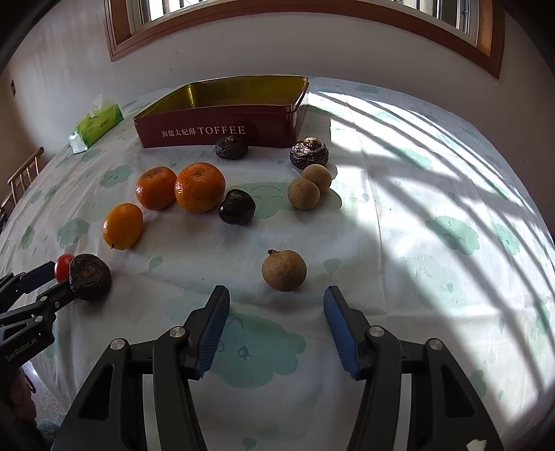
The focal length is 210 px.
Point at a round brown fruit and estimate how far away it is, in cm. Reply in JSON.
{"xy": [284, 268], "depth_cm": 11.6}
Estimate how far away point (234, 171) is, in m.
0.20
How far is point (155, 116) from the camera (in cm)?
21.2
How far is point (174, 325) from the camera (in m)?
0.12
